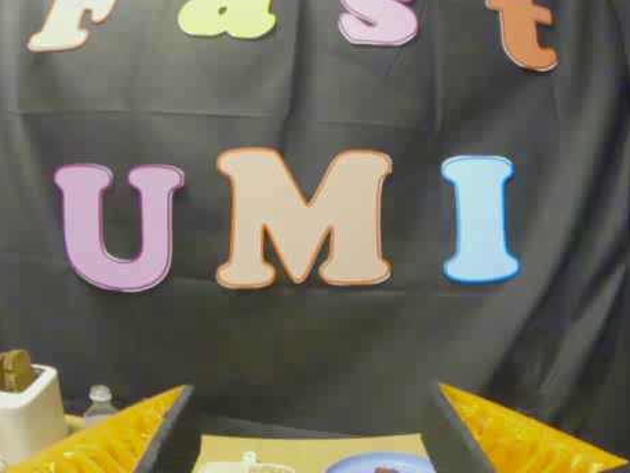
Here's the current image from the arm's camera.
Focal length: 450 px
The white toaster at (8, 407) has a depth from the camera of 0.487 m.
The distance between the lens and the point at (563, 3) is 1.005 m.
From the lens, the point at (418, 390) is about 0.901 m away.
